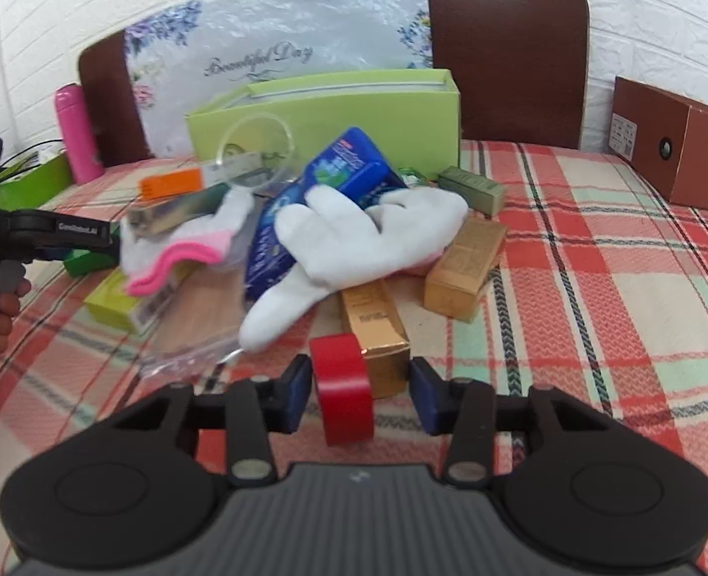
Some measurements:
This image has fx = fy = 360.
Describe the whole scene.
A black gripper reaches over a table covered with a plaid cloth, with a red object between its jaws. Beyond it is a pile of small boxes, packs and gloves, with a large light green box behind them. Another gripper device and part of a hand show at the left edge, and a white brick-patterned wall is in the background.
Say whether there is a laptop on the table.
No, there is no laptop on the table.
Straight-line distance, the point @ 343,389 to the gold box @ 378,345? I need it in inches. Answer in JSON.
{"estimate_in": 1.1}
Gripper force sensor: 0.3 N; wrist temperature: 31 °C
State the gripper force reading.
The gripper force reading is 0.3 N.
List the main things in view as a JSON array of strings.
["black gripper", "red object", "gold boxes", "white glove", "blue pack", "light green box", "pink bottle", "brown box", "plaid tablecloth"]
